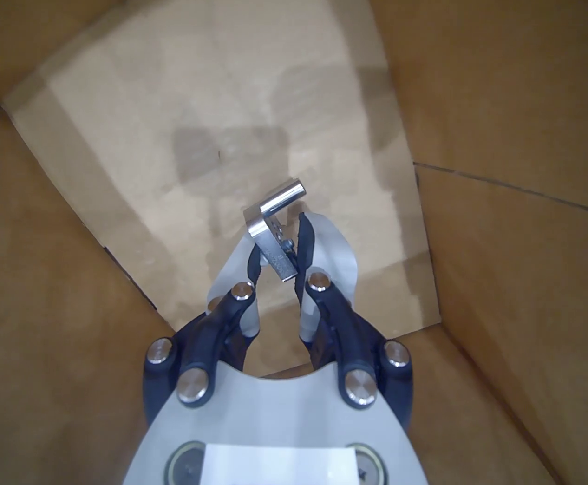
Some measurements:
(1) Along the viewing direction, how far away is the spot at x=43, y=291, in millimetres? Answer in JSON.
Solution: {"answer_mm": 108}
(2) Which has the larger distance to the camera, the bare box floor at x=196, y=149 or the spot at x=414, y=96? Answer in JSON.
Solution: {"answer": "bare box floor at x=196, y=149"}
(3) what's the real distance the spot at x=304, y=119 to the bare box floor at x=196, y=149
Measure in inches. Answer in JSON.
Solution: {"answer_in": 2.6}
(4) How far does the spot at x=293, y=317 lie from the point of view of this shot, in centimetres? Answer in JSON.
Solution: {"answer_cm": 18.7}
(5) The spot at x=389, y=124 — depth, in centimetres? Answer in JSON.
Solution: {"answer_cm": 12.5}
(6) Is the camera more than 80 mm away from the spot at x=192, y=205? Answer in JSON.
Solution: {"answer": true}
